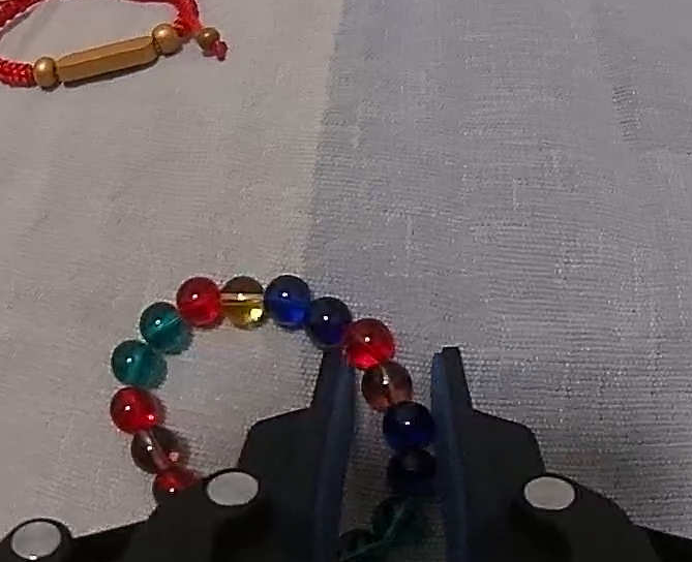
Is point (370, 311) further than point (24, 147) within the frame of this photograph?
No

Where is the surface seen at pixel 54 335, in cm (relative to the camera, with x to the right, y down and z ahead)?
(-6.4, 1.3, 13.0)

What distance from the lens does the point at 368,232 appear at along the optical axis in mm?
134

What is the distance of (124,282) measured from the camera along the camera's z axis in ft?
0.437

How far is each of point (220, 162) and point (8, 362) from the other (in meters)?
0.067

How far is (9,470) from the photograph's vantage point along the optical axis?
11.9 cm

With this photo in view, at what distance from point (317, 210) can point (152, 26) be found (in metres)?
0.079

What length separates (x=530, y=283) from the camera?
12.7 centimetres

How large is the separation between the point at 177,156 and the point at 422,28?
7.1 centimetres

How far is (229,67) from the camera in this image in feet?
0.506

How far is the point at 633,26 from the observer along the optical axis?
153mm

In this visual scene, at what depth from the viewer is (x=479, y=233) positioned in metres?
0.132

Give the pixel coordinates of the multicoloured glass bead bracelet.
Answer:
(196,305)

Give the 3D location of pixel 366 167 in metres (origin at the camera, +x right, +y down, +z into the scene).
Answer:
(0.005, -0.025, 0.140)

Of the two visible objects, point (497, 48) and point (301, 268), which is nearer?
point (301, 268)

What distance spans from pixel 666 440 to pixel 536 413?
0.090 feet

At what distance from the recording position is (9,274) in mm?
136

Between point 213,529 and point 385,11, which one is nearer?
point 213,529
